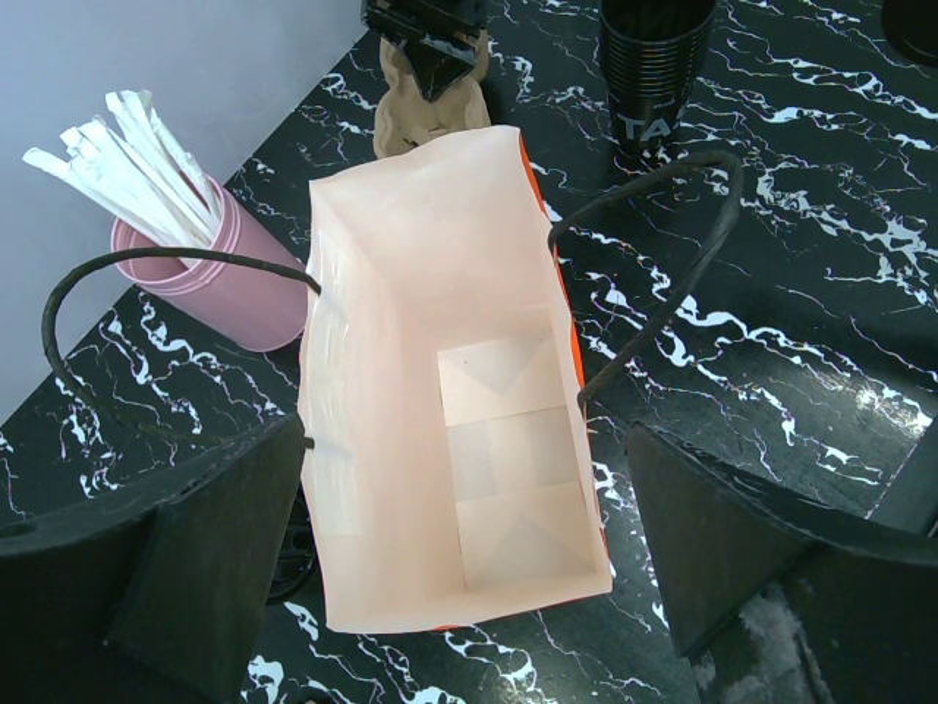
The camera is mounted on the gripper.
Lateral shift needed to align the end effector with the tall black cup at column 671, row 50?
6.0 in to the right, roughly.

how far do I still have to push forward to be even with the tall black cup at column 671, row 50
Close to 14.7 in.

